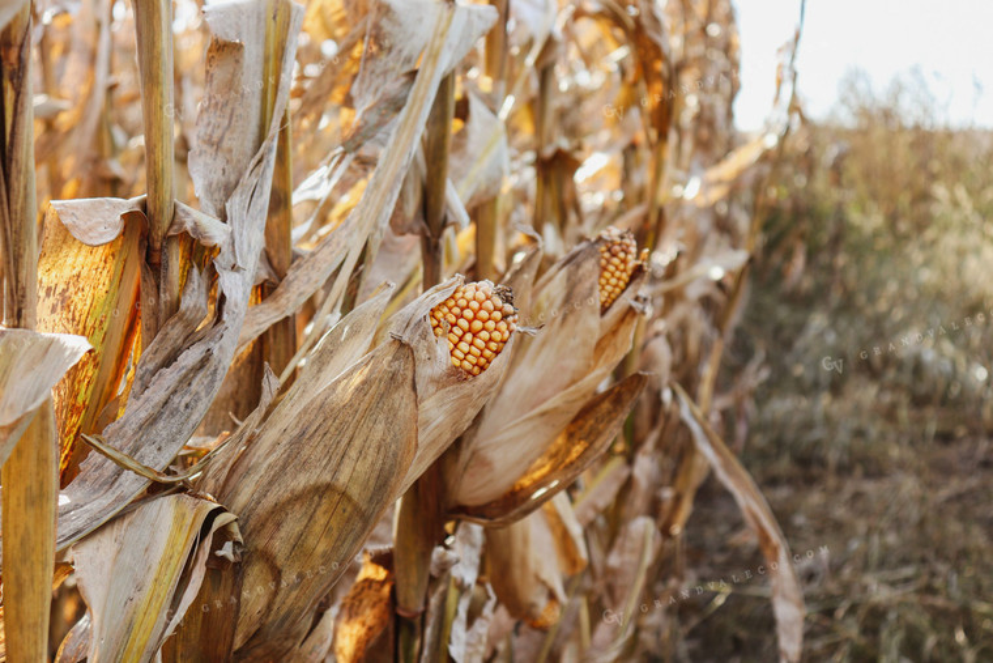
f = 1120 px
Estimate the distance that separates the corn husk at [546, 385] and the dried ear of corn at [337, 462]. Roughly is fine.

18 cm.

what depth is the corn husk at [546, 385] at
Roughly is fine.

69 cm.

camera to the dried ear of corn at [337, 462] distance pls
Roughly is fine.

55 cm.

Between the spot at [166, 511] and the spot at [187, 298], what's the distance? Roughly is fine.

11 cm.

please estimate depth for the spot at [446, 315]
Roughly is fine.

56 cm.

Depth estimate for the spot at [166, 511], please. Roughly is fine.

53 cm.

